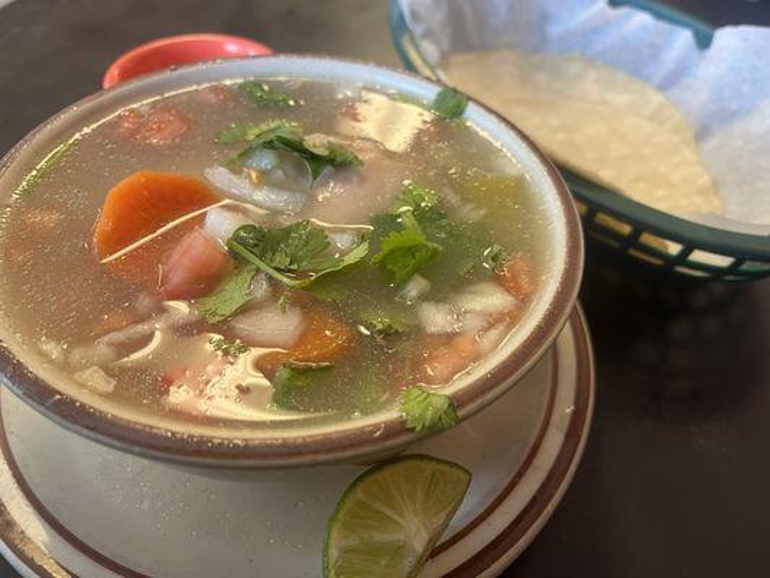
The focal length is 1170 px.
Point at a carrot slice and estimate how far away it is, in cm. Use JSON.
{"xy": [146, 218], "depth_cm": 31.5}
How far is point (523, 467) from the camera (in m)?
0.303
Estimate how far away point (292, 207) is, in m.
0.327
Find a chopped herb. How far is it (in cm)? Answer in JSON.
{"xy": [292, 252], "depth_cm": 30.7}
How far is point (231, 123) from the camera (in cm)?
35.3
